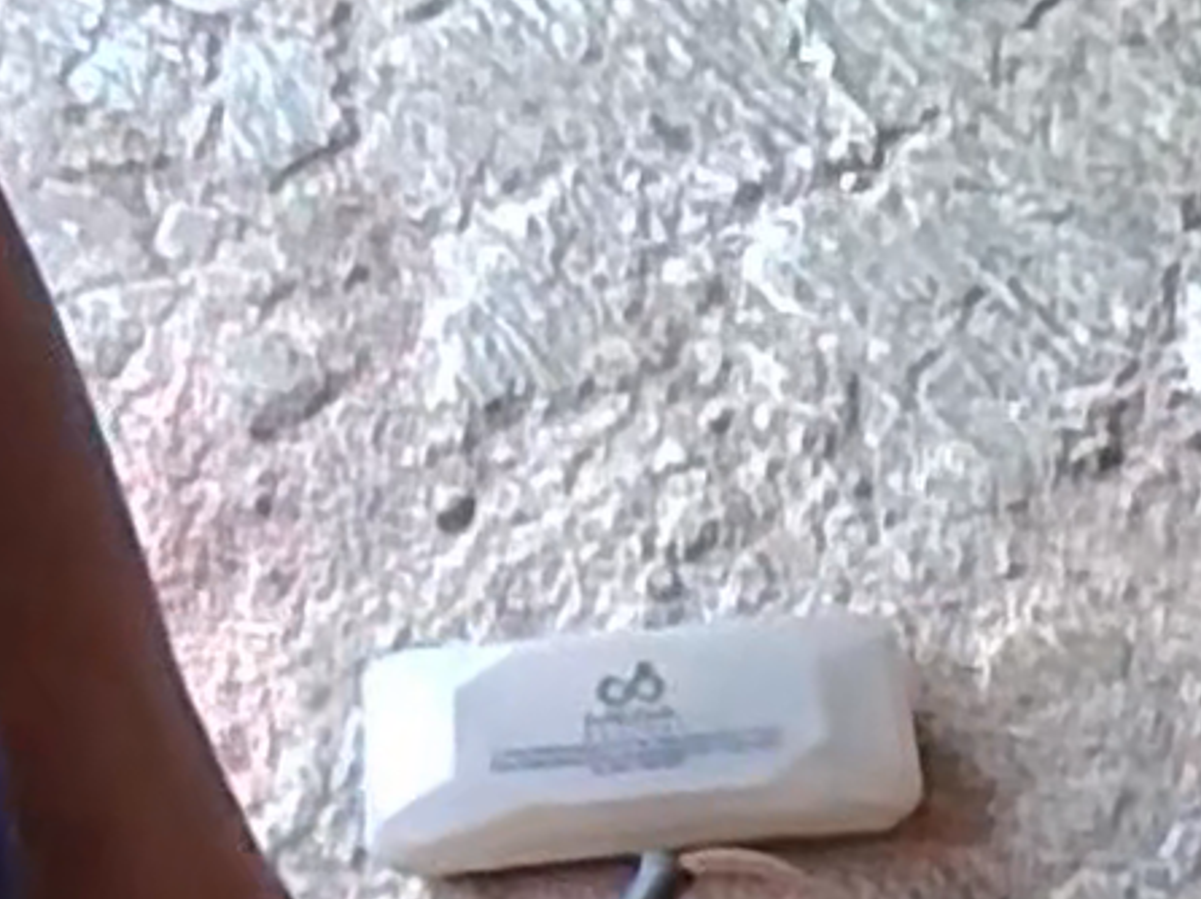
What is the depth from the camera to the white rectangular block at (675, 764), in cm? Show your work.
Edges: (360, 772), (917, 714)
True size parallel to the image plane ≈ 16.0 cm
Size in pixels = √((917 − 360)² + (772 − 714)²) = 560 px
Focal length ≈ 2060 px
Depth = focal length × true size ÷ size in pixels = 2060 × 16.0 ÷ 560 = 58.9 cm
